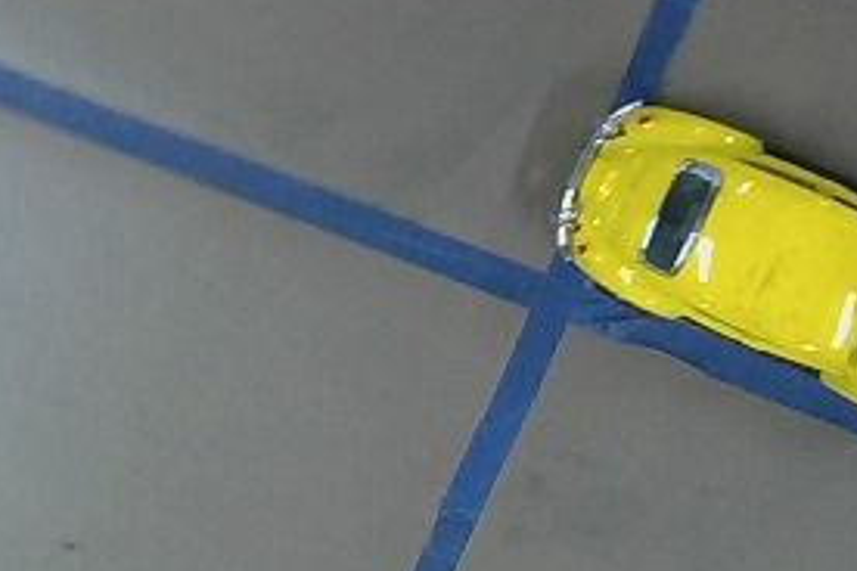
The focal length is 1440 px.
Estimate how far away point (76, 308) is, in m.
0.372
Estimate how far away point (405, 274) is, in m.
0.366
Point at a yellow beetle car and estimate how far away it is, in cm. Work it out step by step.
Pixel: (700, 228)
Edges: (754, 345), (828, 177)
Apparent span = √((828 - 754)² + (345 - 177)²) = 184 px
Real span ≈ 4.1 cm
Depth = focal length · real span / apparent span = 1440 · 4.1 / 184 = 32.1 cm
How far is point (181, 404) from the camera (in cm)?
37.7
